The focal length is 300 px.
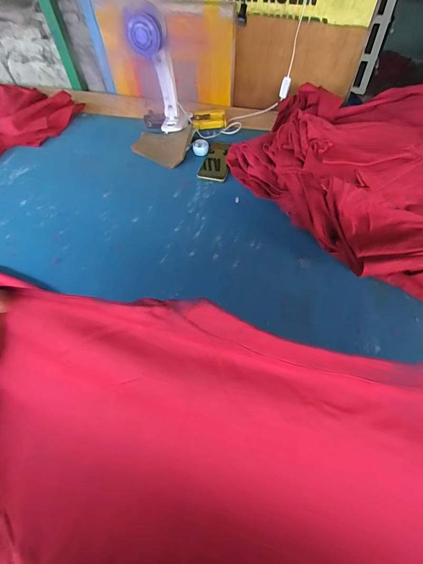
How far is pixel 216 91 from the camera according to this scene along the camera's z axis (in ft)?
3.372

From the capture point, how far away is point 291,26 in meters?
0.888

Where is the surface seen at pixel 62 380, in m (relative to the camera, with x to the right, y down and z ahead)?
(-0.127, 0.084, 0.253)

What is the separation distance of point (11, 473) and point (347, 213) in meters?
0.652

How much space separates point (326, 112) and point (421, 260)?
19.82 inches

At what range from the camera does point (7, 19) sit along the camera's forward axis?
1085 mm

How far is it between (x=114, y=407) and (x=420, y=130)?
2.920 feet

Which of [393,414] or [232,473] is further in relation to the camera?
[232,473]

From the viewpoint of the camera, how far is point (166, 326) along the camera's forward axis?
0.207 meters

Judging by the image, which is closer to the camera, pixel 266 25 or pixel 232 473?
pixel 232 473

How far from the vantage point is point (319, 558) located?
217 millimetres

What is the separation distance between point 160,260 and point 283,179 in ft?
1.158

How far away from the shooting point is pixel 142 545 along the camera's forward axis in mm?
245

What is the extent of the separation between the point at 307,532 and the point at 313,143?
0.681m

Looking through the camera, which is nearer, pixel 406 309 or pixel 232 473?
pixel 232 473

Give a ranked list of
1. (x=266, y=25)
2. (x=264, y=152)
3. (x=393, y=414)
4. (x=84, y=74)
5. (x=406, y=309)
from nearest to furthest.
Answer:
(x=393, y=414)
(x=406, y=309)
(x=264, y=152)
(x=266, y=25)
(x=84, y=74)

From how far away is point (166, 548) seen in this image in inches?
9.63

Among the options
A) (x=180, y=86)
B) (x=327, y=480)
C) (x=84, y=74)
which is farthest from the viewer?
(x=84, y=74)

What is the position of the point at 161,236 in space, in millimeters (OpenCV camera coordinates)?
(-117, -106, 703)

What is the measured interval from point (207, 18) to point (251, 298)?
0.851 metres

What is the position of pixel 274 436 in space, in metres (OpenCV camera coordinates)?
(0.046, 0.113, 0.213)

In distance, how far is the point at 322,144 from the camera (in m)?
0.657

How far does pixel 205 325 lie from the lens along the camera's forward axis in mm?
196
